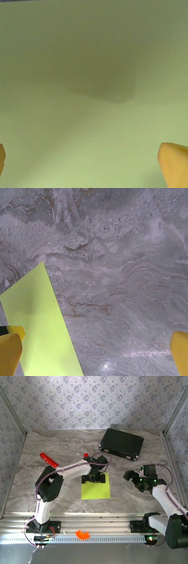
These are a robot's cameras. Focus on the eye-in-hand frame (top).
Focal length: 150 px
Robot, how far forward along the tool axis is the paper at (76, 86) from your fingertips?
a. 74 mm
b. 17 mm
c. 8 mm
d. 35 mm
d
